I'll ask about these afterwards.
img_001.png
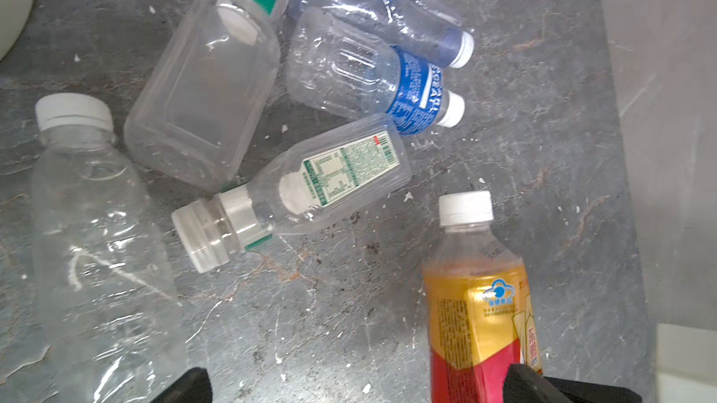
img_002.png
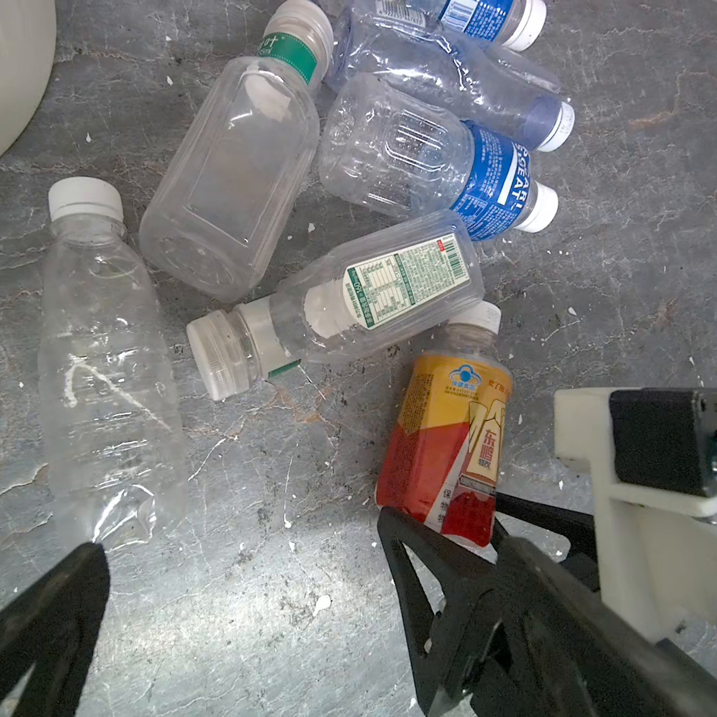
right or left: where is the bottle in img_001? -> right
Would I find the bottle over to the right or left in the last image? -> left
